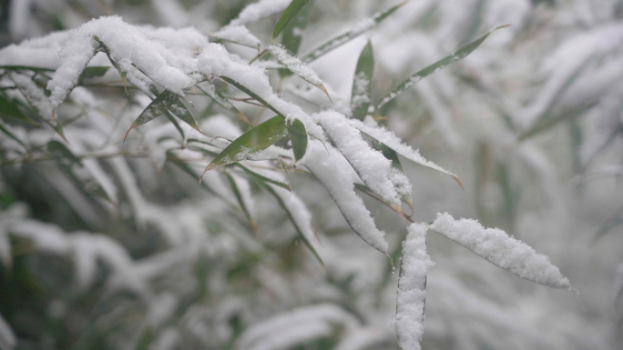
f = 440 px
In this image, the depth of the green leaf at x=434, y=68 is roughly 0.256 m.
